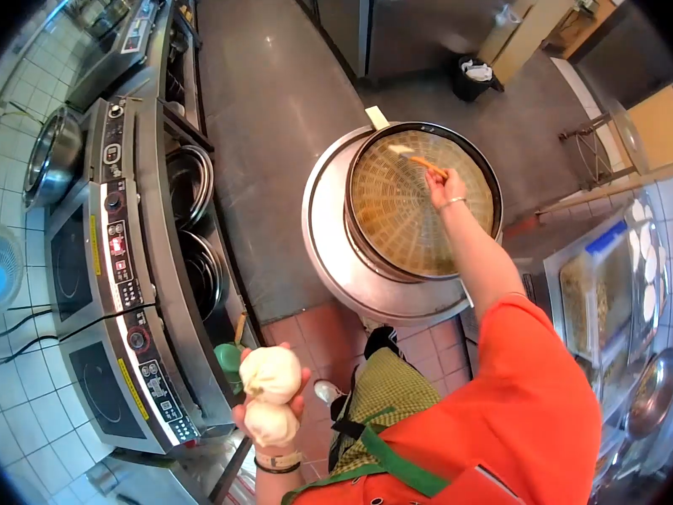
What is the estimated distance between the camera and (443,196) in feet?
1.516

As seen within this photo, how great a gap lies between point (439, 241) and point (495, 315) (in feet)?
1.217

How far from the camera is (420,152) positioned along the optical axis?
63.2 cm

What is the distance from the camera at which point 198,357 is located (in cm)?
61.4

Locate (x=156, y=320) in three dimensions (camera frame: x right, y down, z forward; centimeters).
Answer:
(-50.4, 18.6, 57.4)

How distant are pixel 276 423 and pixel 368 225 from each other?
1.593ft

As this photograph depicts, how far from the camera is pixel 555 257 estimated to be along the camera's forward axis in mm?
399

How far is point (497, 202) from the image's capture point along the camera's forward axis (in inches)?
23.02

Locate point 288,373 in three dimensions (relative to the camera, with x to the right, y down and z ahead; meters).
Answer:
(-0.048, 0.119, 0.232)

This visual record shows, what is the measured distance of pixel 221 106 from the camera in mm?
1279

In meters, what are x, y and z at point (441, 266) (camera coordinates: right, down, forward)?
(0.258, 0.034, 0.597)

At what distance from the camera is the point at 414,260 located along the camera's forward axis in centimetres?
60.3

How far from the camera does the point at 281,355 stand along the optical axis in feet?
0.799

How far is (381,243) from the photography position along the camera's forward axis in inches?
24.15

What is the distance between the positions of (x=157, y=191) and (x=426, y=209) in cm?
78.7
